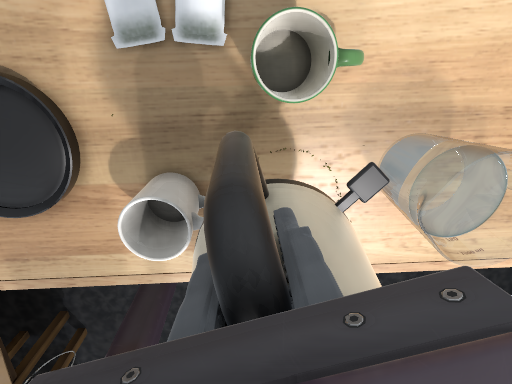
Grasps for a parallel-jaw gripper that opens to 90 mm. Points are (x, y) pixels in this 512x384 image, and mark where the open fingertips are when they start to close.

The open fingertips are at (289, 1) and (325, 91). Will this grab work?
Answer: Yes

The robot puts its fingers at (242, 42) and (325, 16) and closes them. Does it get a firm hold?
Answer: Yes

